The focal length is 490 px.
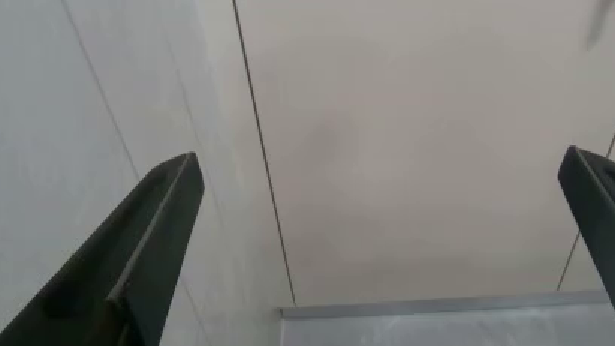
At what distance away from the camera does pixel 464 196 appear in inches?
26.52

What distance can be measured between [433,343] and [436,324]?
3.6cm

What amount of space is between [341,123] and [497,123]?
0.194m

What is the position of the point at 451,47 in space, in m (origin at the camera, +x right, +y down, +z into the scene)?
(0.160, -0.140, 0.536)

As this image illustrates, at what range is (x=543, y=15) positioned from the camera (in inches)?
19.89

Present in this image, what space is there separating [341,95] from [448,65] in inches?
5.00

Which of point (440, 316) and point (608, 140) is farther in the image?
point (440, 316)

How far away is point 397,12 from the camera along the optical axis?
51.6cm

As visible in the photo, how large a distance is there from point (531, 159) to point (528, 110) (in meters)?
0.079

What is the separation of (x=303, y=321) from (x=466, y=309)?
28.4 cm

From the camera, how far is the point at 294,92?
586mm

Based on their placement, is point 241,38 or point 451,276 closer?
point 241,38

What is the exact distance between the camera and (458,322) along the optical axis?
32.07 inches

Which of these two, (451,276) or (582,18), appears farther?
(451,276)

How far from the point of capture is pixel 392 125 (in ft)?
1.986

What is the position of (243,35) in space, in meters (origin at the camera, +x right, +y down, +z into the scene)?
(-0.069, -0.150, 0.546)

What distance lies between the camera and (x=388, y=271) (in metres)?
0.789

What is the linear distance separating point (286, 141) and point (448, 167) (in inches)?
8.50

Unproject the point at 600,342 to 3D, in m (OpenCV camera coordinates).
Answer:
(0.492, 0.284, 0.768)

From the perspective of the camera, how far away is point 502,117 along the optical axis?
0.587m

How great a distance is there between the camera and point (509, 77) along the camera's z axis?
0.553m
